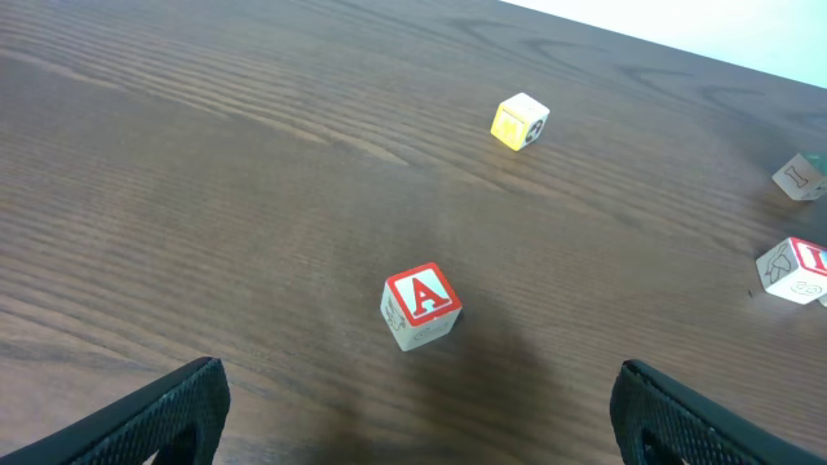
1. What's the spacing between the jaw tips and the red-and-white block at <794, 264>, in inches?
12.3 inches.
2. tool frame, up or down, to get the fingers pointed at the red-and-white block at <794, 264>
Down.
